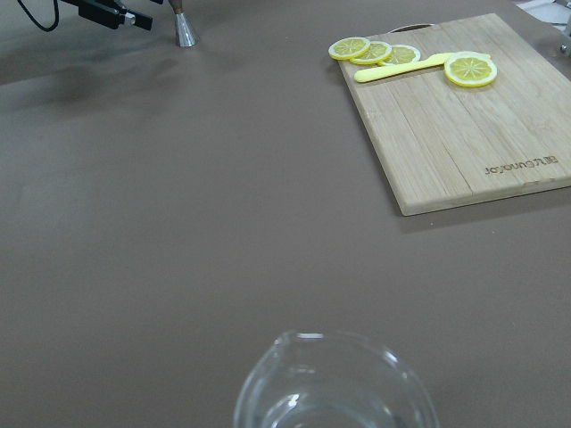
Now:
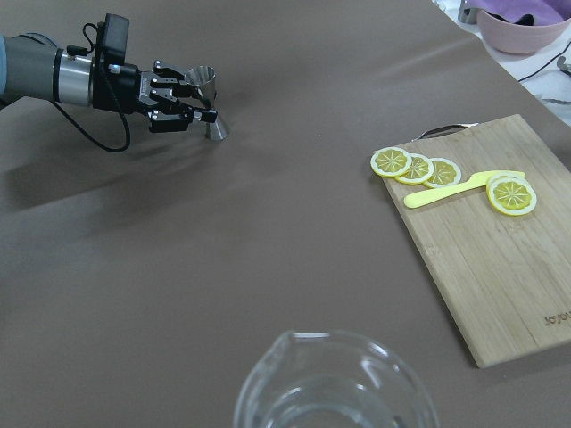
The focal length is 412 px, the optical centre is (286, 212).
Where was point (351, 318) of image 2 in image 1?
[277, 174]
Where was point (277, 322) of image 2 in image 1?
[199, 175]
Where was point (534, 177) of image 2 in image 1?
[500, 59]
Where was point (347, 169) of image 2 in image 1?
[307, 62]
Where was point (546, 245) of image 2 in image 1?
[501, 110]
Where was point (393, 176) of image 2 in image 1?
[347, 57]
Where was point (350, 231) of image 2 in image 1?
[296, 107]
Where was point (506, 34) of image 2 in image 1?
out of view
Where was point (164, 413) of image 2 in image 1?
[63, 244]
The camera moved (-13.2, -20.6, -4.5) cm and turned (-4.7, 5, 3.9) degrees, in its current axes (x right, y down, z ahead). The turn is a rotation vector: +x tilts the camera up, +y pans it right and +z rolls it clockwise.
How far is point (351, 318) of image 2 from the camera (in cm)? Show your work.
Match in image 1: (277, 174)
Lens distortion: small
Without the rotation = (277, 174) rotated by (4.7, -5, -3.9) degrees = (237, 141)
Shift in y = 141 - 318 = -177 px
Pixels from centre = 141 - 212 = -71 px
Depth = (focal length * move down - pixels from centre * move ahead) / shift = (412 * (-20.6) - (-71) * (-4.5)) / (-177) = (-8487.2 - 319.5) / (-177) = -8806.7 / (-177) = 49.8 cm
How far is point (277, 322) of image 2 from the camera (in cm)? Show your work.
Match in image 1: (199, 175)
Lens distortion: small
Without the rotation = (199, 175) rotated by (4.7, -5, -3.9) degrees = (156, 147)
Shift in y = 147 - 322 = -175 px
Pixels from centre = 147 - 212 = -65 px
Depth = (focal length * move down - pixels from centre * move ahead) / shift = (412 * (-20.6) - (-65) * (-4.5)) / (-175) = (-8487.2 - 292.5) / (-175) = -8779.7 / (-175) = 50.2 cm
